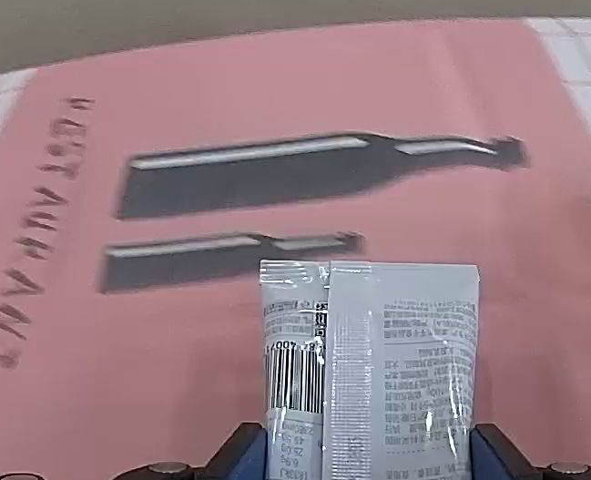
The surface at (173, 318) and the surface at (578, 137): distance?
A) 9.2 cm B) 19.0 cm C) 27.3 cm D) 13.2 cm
B) 19.0 cm

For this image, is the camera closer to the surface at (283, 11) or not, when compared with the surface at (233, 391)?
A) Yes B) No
B) No

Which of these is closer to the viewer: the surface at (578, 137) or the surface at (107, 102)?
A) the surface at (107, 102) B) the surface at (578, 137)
B) the surface at (578, 137)

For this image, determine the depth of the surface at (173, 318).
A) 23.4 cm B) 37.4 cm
A) 23.4 cm

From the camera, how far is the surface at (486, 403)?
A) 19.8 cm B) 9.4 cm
A) 19.8 cm

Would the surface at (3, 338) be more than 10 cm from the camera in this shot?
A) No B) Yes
B) Yes

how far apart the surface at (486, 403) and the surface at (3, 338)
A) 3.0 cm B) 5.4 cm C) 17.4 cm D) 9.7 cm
C) 17.4 cm

